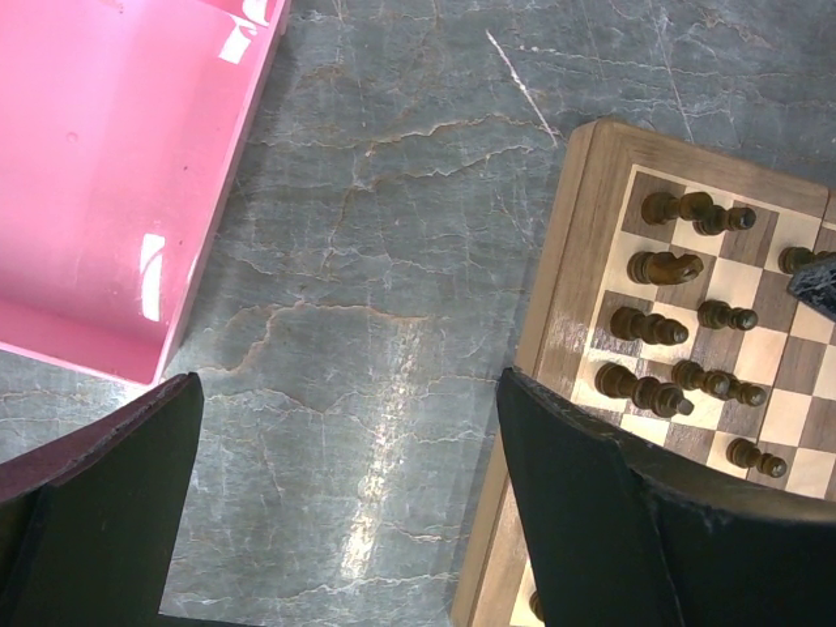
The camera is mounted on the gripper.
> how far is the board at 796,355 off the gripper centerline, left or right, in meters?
Right 0.249 metres.
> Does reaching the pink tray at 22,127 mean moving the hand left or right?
Left.
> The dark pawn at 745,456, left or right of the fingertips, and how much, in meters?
Right 0.214 metres.
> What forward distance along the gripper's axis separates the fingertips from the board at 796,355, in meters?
0.100 metres.
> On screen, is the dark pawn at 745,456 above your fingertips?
No.
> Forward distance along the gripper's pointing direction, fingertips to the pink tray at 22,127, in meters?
0.142 metres.
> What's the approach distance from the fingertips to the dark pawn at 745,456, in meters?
0.053 metres.
